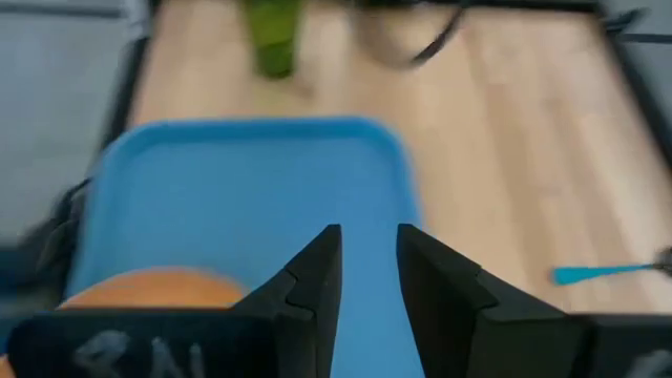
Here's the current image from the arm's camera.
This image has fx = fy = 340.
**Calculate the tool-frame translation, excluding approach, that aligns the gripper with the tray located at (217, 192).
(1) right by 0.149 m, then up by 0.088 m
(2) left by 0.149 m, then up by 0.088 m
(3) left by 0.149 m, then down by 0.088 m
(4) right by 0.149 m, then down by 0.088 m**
3

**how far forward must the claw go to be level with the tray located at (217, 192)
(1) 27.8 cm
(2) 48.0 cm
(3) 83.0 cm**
1

